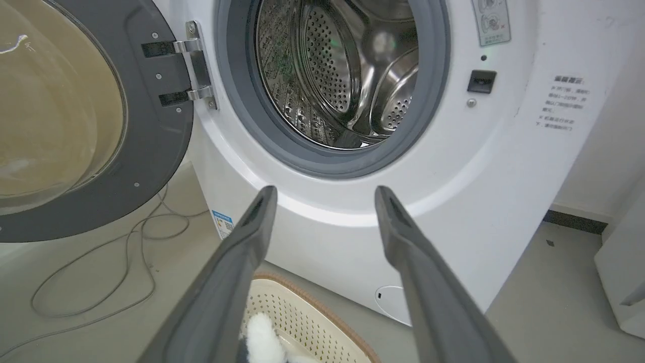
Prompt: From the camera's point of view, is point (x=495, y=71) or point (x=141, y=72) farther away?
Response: point (x=141, y=72)

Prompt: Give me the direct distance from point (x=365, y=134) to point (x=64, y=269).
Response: 934mm

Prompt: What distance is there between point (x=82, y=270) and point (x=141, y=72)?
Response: 636mm

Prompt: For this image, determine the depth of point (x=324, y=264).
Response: 500mm

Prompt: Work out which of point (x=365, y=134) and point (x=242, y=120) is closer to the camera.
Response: point (x=242, y=120)

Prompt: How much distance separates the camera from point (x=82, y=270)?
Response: 648mm

